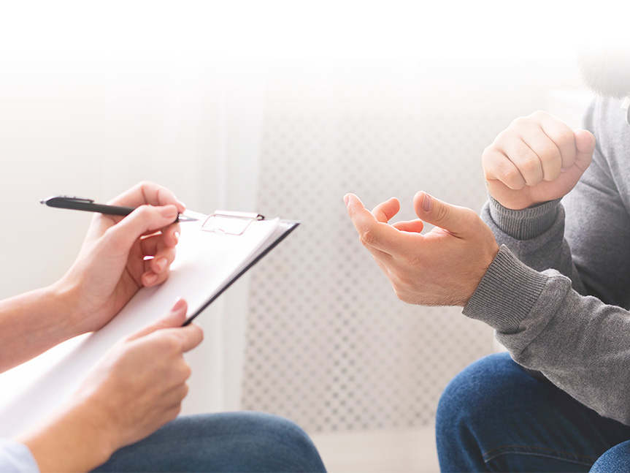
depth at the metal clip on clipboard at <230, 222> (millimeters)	847
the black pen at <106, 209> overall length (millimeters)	154
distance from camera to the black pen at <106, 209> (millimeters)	863
